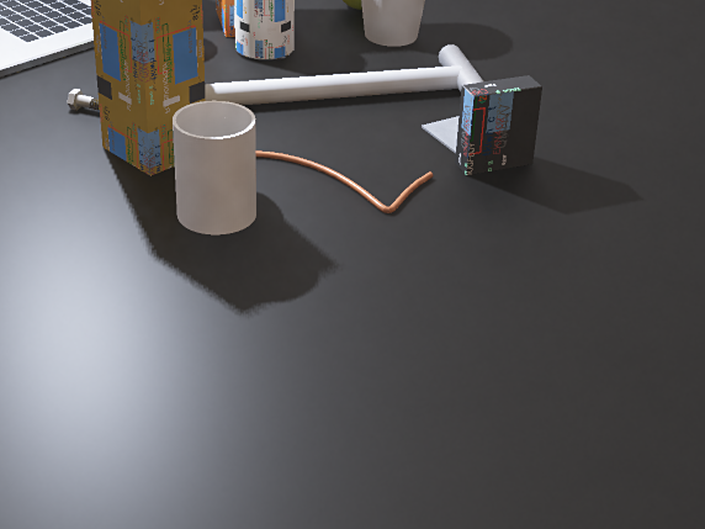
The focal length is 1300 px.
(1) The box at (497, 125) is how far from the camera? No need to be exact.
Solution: About 125 cm
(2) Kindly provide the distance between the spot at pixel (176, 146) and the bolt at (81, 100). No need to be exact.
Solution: About 25 cm
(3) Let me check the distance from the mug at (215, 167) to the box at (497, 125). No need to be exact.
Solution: About 29 cm
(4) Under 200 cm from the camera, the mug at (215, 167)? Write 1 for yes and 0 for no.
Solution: 1
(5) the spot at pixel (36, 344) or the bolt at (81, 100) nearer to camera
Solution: The spot at pixel (36, 344)
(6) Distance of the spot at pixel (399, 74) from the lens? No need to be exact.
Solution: About 139 cm
